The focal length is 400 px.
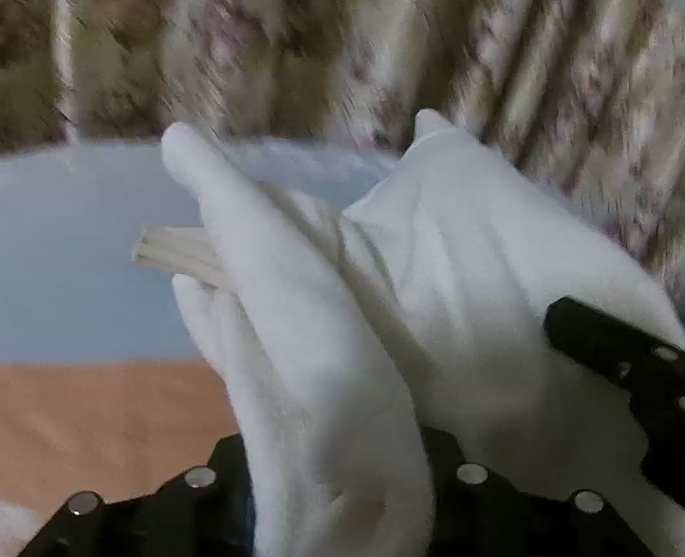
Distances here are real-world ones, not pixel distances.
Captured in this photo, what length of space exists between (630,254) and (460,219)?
2.174 ft

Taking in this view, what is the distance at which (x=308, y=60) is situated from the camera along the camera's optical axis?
516 millimetres

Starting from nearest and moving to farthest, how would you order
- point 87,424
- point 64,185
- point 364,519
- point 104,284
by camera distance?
point 364,519 → point 87,424 → point 104,284 → point 64,185

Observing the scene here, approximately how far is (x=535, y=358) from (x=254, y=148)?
0.327 meters

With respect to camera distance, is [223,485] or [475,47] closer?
[223,485]

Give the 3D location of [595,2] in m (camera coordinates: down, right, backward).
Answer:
(-0.450, 0.409, -0.428)

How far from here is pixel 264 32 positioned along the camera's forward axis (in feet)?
1.309

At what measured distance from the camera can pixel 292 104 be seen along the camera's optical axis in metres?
0.559

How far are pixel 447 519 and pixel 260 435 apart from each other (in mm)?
45

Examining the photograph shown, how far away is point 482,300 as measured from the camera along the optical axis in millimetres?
129

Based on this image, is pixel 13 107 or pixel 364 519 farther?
pixel 13 107

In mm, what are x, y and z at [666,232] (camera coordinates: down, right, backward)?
(-101, 655, -607)

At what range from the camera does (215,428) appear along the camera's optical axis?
0.554 ft

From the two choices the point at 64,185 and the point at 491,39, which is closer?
the point at 64,185

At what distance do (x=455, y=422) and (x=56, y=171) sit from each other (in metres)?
0.358

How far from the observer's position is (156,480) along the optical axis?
0.468 feet

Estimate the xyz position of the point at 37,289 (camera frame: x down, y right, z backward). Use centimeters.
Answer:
(0.5, -18.2, -18.8)

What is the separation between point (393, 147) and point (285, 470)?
52.6 centimetres

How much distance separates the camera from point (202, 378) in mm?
186

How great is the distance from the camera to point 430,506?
0.230 feet

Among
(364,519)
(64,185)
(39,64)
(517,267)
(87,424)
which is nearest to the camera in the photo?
(364,519)

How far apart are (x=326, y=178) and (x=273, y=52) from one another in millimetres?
221

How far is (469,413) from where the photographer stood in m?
0.111
